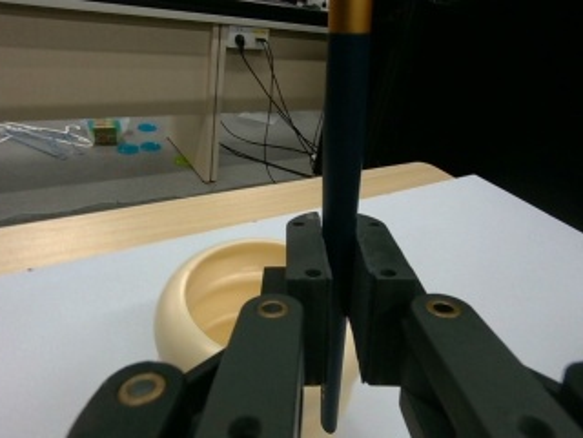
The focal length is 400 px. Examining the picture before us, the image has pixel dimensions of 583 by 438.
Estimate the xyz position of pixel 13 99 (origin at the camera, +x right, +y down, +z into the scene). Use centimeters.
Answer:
(-89.6, -38.6, 128.7)

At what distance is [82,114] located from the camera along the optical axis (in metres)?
1.420

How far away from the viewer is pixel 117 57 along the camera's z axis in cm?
136.7

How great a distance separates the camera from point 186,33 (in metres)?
1.431

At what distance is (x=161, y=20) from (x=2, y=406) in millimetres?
1418

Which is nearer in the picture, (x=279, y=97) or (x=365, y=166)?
(x=365, y=166)

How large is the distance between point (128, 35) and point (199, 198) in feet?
3.737

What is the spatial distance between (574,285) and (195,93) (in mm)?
1473

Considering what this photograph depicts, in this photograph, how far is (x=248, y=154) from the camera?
6.933 feet

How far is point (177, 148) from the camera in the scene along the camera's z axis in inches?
81.63

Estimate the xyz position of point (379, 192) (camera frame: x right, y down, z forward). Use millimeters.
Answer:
(126, -38, 562)

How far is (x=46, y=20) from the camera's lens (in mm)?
1212

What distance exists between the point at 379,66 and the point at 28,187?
1422 millimetres

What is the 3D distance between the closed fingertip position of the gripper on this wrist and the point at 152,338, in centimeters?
20.7

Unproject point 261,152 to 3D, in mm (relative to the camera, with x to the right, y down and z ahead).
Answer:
(-163, -363, 2166)

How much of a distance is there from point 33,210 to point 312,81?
1.247 meters

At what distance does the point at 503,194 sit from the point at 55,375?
1.916ft

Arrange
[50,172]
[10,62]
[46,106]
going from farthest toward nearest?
1. [50,172]
2. [46,106]
3. [10,62]

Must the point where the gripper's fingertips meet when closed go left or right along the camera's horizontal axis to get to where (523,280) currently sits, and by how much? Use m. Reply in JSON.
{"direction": "right", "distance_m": 0.229}

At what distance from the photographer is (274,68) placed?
5.518ft

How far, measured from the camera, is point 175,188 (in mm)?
1752

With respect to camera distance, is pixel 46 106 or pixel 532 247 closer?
pixel 532 247

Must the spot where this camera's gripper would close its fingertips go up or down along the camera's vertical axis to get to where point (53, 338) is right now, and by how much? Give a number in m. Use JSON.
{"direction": "down", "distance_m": 0.071}

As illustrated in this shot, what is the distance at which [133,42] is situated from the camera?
1364 millimetres

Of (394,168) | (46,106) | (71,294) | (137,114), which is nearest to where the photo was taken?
(71,294)

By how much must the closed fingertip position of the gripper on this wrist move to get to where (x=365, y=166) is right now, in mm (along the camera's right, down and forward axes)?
(273, -208, 1406)
